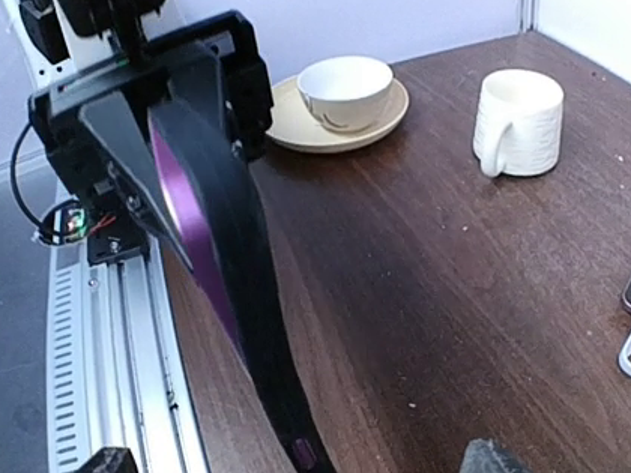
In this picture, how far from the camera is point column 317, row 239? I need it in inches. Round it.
around 20 in

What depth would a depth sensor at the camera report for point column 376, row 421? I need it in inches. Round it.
around 14 in

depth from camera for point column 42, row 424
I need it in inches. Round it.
around 15 in

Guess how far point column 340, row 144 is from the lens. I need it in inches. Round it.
around 22 in

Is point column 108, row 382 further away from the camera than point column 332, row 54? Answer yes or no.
no

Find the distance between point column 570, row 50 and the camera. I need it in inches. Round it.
around 29 in

